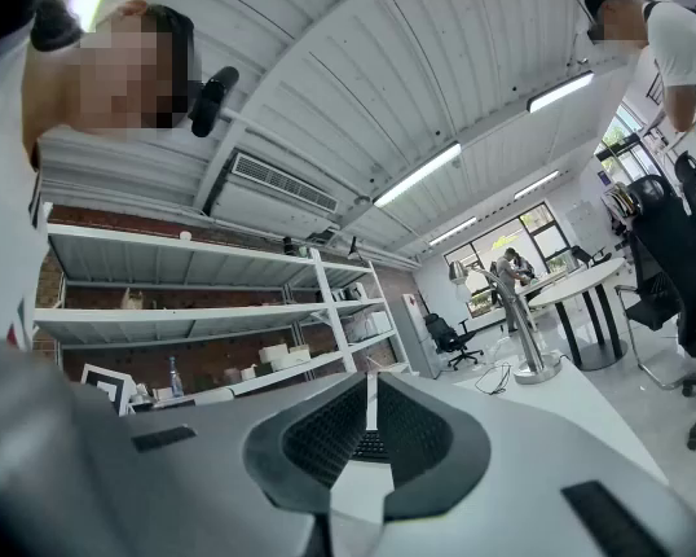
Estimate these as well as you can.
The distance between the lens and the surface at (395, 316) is 294.5 centimeters.
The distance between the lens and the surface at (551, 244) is 319.6 centimeters.
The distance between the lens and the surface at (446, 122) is 159.9 centimeters.
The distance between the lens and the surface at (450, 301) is 461.8 centimeters.
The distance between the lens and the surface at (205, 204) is 159.3 centimeters.
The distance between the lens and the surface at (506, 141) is 188.7 centimeters.
